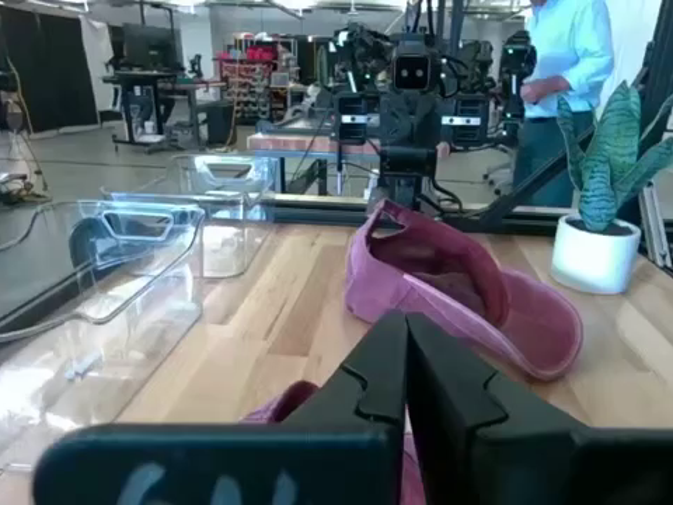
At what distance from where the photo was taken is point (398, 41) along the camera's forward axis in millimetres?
541

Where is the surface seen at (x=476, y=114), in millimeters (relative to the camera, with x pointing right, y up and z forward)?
(176, 174, 562)

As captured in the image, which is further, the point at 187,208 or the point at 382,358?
the point at 187,208

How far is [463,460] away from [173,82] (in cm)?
465.1

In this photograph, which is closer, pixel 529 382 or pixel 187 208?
pixel 529 382

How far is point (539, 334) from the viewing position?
41.7 cm

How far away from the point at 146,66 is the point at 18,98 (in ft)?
3.32

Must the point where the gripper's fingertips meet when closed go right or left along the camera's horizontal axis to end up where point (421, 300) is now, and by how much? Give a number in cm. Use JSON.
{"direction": "right", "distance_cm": 5.5}

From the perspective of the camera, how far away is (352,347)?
0.42m

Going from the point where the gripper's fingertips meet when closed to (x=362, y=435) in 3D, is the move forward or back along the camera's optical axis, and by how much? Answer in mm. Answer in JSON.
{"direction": "back", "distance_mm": 74}

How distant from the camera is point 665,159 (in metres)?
0.49

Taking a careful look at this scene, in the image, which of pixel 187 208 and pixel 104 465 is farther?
pixel 187 208

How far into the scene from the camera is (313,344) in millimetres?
420

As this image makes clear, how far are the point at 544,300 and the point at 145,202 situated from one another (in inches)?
17.28

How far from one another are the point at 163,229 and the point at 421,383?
0.51 meters

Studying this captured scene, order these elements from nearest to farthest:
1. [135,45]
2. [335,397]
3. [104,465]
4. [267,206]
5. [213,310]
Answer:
[104,465], [335,397], [213,310], [267,206], [135,45]

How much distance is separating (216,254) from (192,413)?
288mm

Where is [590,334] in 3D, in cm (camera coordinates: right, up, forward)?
(25.2, -8.1, 42.9)

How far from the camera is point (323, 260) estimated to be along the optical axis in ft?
1.96

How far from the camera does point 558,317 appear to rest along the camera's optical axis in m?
0.42

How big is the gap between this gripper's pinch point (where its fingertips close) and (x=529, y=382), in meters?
0.31

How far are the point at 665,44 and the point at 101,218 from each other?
0.76 metres

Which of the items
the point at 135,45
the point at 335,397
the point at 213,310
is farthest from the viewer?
the point at 135,45

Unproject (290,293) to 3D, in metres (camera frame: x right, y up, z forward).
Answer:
(-0.050, -0.046, 0.509)

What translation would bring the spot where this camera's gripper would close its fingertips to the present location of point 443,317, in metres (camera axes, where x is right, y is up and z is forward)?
(0.073, -0.036, 0.272)

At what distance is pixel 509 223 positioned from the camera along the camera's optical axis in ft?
2.54

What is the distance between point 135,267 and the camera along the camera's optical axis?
562 millimetres
